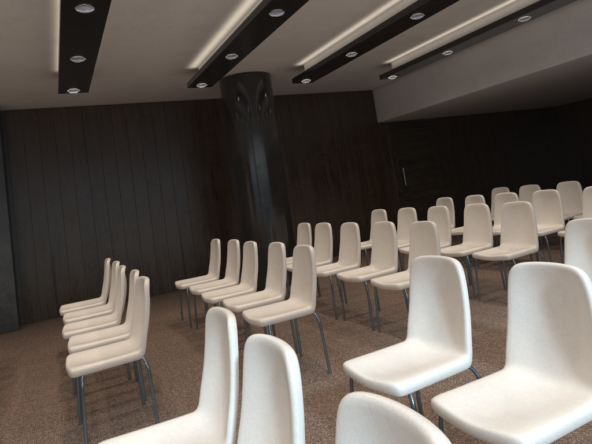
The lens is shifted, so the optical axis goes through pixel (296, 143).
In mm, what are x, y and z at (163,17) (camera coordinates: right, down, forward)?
(-1272, -1215, 4859)

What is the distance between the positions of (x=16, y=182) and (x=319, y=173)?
5.10 m

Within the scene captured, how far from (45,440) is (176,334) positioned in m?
2.24

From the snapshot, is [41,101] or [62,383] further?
[41,101]

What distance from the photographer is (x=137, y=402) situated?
3.62 metres

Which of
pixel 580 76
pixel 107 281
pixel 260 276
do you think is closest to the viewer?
pixel 107 281

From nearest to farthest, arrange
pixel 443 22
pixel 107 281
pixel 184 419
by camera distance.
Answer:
pixel 184 419, pixel 107 281, pixel 443 22

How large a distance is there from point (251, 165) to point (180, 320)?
232 cm

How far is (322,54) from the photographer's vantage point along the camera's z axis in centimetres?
697

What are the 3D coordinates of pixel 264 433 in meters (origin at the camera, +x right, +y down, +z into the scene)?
(-0.10, 0.88, 1.55)

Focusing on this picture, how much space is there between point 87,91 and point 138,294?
3.54m

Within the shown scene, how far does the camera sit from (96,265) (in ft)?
25.6

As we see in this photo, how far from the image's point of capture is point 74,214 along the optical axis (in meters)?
7.78

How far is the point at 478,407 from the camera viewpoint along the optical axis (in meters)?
1.83

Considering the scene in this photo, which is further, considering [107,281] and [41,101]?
[41,101]

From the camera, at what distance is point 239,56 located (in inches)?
227

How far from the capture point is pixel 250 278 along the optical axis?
5.00m

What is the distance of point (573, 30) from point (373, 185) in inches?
189

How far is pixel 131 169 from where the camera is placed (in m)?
8.25

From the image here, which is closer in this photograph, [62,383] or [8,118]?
[62,383]

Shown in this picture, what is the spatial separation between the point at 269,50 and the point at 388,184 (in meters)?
4.86

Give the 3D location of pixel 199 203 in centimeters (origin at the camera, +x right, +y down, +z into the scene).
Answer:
(-164, 101, 863)

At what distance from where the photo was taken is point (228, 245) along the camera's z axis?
5691mm
